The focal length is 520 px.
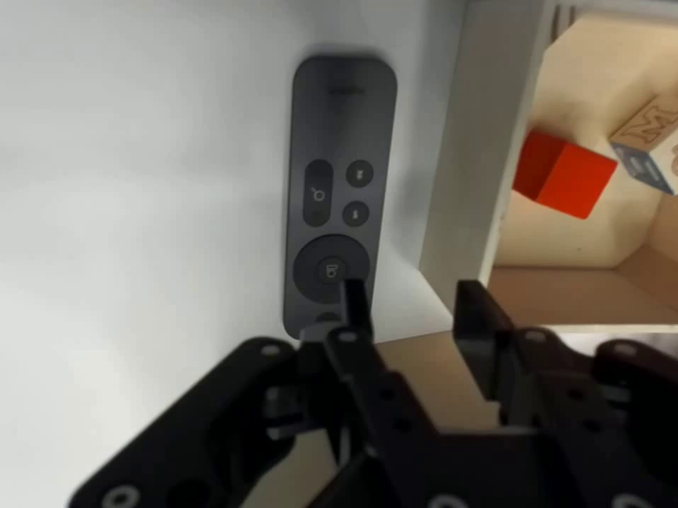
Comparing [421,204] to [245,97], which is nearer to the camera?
[245,97]

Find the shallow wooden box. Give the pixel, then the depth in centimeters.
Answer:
(460, 161), 22.8 centimeters

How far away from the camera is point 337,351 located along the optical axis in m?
0.120

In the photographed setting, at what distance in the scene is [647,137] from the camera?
0.239 m

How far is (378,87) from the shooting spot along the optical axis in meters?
0.224

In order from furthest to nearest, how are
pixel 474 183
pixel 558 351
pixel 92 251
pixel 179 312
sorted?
pixel 179 312 > pixel 92 251 > pixel 474 183 > pixel 558 351

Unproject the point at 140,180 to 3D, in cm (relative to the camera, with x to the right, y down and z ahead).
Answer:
(-8.8, -3.3, 22.7)

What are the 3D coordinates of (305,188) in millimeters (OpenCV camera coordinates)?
(-15, -30, 234)

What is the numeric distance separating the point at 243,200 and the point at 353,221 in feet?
0.173

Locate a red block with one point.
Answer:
(573, 180)

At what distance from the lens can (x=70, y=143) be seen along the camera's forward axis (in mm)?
215

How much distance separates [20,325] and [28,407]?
5.0cm

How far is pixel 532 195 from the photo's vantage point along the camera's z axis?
9.28 inches

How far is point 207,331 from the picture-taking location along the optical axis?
0.867ft

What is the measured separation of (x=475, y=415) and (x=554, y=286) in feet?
0.269

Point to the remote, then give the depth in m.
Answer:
(342,128), 0.227 m

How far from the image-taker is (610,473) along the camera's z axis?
77 millimetres

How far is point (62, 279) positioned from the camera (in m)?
0.238

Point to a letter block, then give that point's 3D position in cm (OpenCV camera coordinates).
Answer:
[671, 144], at (14.3, -4.8, 23.2)

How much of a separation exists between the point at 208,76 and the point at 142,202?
0.064 meters

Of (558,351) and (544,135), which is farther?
(544,135)
